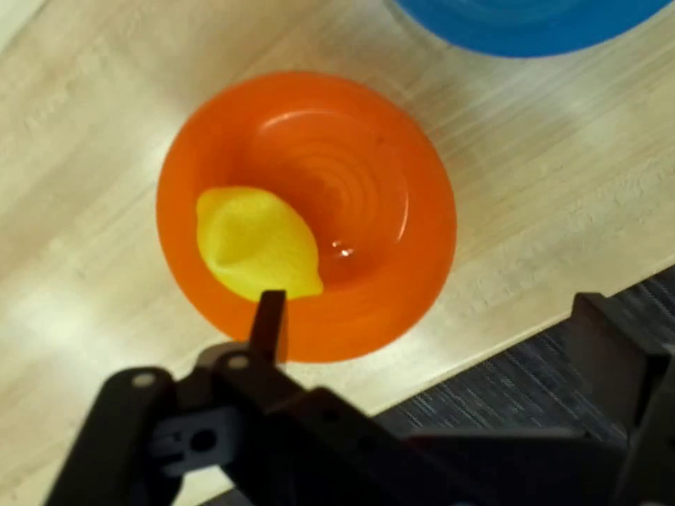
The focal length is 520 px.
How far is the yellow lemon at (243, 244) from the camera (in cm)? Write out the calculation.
Physical span ≈ 4.8 cm
Edges: (198, 248), (314, 238)
Span in the image = √((314 - 198)² + (248 - 238)²) = 116 px
Distance from the camera = focal length · physical span / span in the image = 520 · 4.8 / 116 = 21.5 cm
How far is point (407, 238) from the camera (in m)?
0.230
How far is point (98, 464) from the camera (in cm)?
8.4
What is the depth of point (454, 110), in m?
0.225
